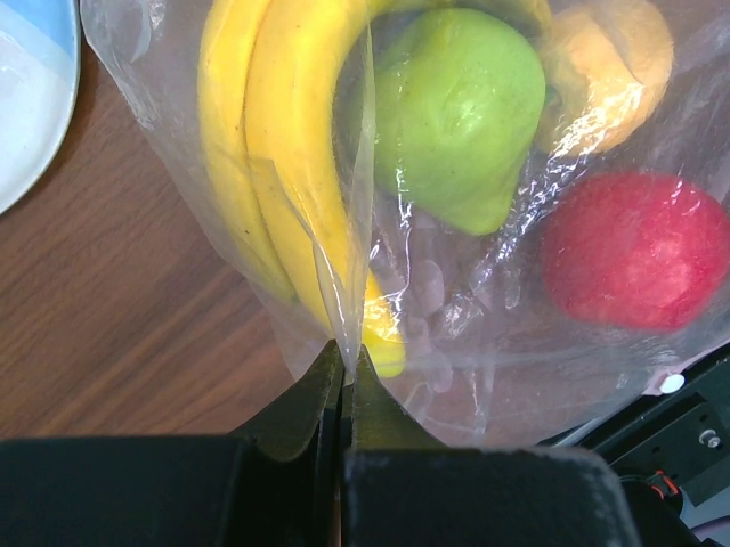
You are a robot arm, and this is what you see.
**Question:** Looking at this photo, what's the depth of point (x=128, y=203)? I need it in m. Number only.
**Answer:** 0.205

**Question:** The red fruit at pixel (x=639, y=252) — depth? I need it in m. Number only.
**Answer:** 0.192

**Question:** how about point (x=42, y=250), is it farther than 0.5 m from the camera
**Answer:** No

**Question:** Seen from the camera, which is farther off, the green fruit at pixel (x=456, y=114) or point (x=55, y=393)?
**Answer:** point (x=55, y=393)

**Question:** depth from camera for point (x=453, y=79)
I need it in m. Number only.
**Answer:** 0.152

